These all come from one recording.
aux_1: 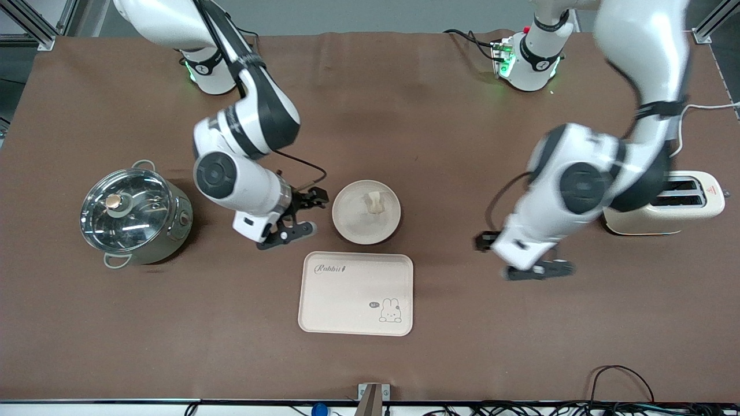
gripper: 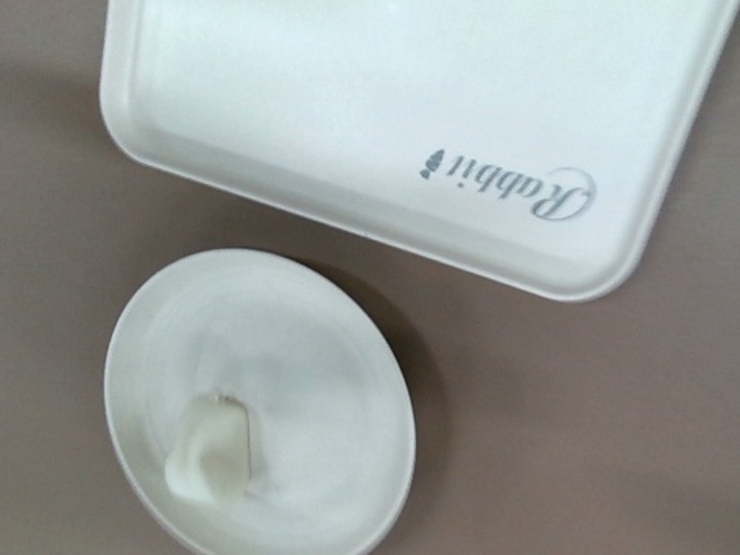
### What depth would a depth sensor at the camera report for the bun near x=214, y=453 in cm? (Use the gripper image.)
35.0

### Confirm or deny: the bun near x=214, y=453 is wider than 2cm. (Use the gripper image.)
Yes.

